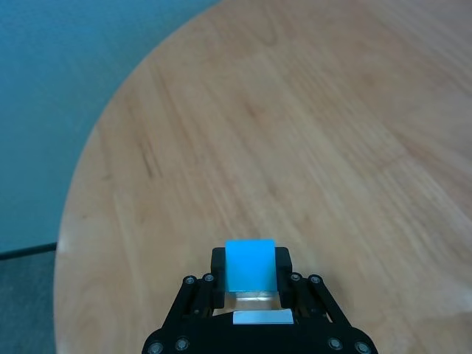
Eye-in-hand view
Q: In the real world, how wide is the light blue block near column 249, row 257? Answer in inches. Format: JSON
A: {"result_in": 1.1}
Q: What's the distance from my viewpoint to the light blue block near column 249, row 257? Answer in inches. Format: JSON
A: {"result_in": 6.6}
